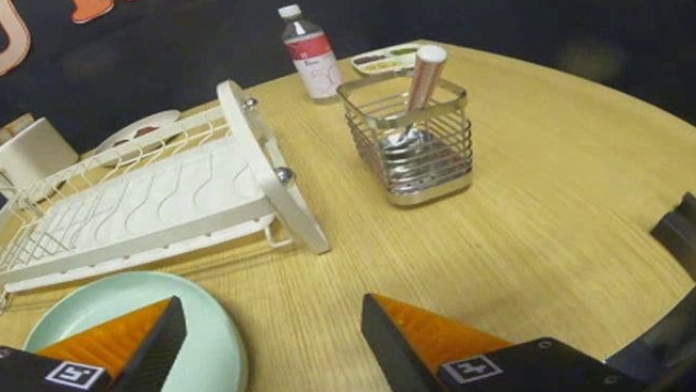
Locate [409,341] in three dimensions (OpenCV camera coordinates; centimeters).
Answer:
(2.3, 5.5, 10.8)

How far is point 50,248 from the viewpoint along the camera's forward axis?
0.341 m

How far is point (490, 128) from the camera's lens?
33.9cm

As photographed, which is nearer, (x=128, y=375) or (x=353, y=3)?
(x=128, y=375)

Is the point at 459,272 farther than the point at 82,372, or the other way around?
the point at 459,272

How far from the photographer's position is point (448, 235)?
241 millimetres

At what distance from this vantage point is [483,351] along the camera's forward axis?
3.88 inches

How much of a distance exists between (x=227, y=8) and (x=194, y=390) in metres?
0.810

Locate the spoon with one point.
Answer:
(418,96)

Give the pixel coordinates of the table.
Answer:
(528, 235)

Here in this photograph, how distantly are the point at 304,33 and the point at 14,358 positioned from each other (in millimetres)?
509

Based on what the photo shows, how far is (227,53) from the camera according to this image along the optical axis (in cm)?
72.0

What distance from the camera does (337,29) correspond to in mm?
759

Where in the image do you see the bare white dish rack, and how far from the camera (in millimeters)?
(144,203), 383 millimeters

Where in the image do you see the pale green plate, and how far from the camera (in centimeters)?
[208, 363], 18.1 centimeters

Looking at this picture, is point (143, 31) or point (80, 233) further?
point (143, 31)

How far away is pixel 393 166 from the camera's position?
25.9 centimetres

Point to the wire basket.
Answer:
(410, 139)

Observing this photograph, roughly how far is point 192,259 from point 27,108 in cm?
84.8

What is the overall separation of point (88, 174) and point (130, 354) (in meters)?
0.643

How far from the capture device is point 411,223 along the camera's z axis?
26.0 cm

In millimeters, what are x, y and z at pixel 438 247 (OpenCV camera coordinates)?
(64, 40, 234)
